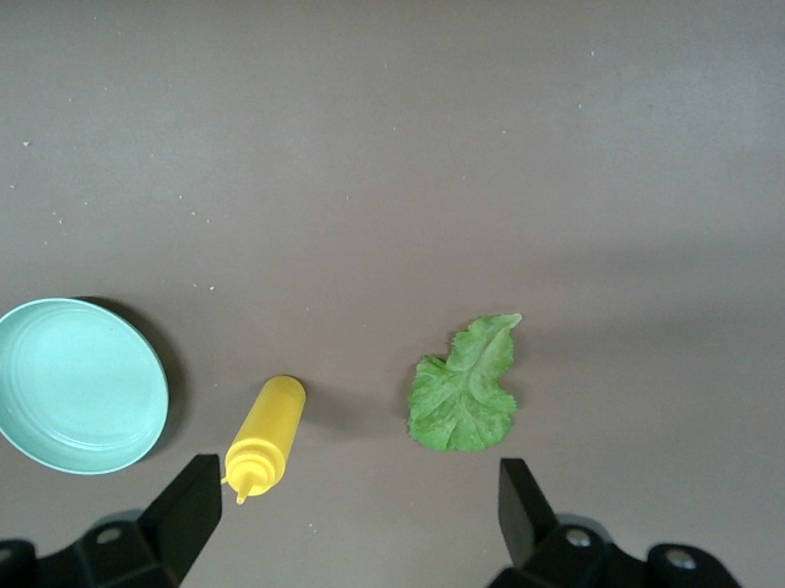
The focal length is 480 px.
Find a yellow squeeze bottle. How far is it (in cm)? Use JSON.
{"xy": [258, 456], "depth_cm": 35.6}
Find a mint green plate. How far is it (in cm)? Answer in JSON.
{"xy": [82, 380], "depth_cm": 51.2}
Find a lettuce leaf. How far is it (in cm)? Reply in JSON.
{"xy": [461, 410], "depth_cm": 50.0}
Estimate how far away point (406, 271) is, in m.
0.48
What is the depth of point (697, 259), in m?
0.47
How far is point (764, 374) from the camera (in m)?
0.49
